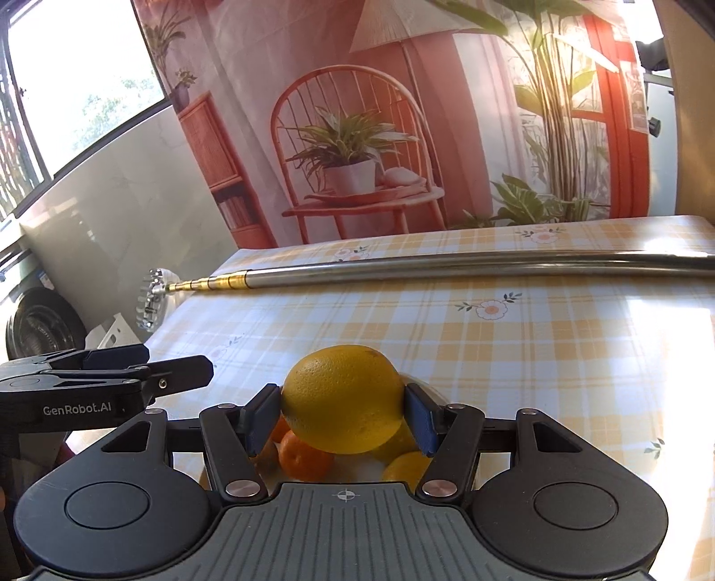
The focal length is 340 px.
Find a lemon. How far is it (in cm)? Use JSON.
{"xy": [341, 396], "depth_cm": 11.9}
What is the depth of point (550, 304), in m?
0.28
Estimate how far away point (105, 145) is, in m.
0.99
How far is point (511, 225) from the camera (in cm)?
68.4
